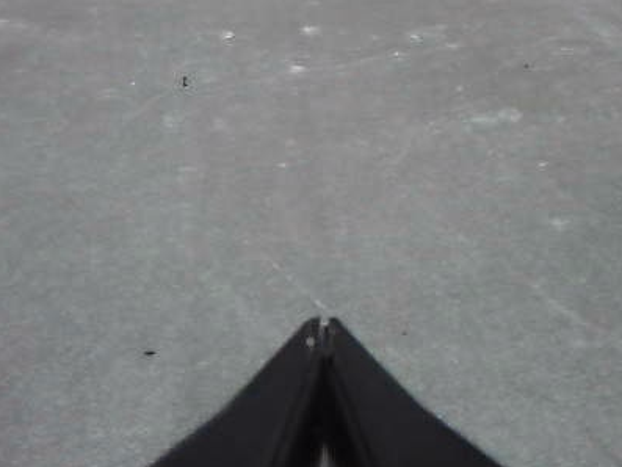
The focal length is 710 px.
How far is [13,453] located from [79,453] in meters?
0.02

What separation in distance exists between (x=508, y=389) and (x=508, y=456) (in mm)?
28

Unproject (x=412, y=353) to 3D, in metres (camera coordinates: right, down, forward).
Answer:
(0.039, 0.045, 0.272)

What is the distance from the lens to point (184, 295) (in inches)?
11.88

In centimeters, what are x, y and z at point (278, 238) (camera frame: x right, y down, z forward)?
(-1.5, 0.2, 33.1)

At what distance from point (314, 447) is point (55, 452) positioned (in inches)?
6.18

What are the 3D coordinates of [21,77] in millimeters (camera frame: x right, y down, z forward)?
(-198, -107, 488)

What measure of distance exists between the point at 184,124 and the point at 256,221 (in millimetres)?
112

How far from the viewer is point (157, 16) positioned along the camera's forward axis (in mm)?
577

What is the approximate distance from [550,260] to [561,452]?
0.328 ft

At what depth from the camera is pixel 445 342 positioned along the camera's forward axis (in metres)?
0.28

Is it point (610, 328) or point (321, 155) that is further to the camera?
point (321, 155)

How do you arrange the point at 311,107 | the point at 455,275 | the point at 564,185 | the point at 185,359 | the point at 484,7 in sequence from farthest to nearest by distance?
the point at 484,7
the point at 311,107
the point at 564,185
the point at 455,275
the point at 185,359

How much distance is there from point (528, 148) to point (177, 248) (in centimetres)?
20.0

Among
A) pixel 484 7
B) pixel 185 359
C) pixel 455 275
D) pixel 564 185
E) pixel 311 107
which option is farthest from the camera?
pixel 484 7

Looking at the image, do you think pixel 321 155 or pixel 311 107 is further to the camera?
pixel 311 107

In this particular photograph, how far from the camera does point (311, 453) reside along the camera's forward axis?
0.11 metres

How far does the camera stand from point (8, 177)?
38.1 cm

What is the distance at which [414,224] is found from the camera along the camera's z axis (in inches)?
13.28

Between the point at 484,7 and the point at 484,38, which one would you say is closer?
the point at 484,38

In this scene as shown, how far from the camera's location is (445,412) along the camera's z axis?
0.821 ft

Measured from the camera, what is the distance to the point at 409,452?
86 millimetres

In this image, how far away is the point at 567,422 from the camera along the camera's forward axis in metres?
0.25
